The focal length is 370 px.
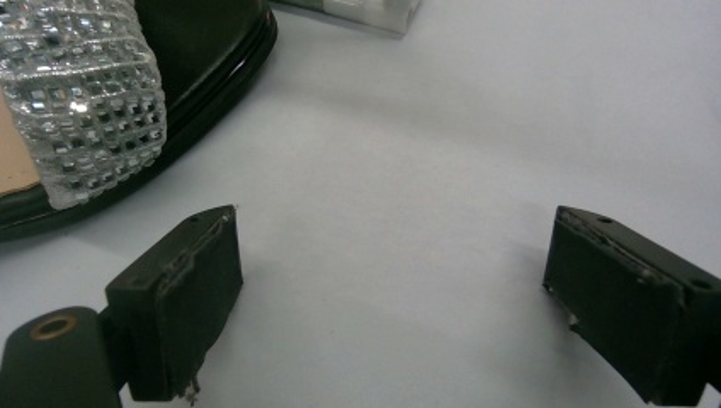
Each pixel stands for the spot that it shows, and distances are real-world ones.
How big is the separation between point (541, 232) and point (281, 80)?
105mm

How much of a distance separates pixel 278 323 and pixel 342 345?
1.8 cm

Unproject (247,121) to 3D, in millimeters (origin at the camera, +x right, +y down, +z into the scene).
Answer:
(-40, -29, 131)

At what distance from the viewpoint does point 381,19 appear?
152 millimetres

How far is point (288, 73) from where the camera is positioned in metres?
0.14

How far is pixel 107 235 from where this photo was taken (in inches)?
3.91

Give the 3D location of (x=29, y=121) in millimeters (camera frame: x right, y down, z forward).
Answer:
(-73, -18, 81)

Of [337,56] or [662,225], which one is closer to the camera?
[662,225]

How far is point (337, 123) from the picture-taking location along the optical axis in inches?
5.18

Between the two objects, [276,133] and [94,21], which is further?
[276,133]

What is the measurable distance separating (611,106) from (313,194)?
0.11m

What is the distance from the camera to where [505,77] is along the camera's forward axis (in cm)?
13.9

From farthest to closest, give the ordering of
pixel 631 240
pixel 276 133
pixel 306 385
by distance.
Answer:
pixel 276 133 > pixel 306 385 > pixel 631 240

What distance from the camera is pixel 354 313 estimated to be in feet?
0.33

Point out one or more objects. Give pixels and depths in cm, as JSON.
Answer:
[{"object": "table sandal", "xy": [84, 102], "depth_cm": 8.5}]

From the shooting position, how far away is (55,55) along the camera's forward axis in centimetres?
8.2

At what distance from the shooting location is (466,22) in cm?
15.9
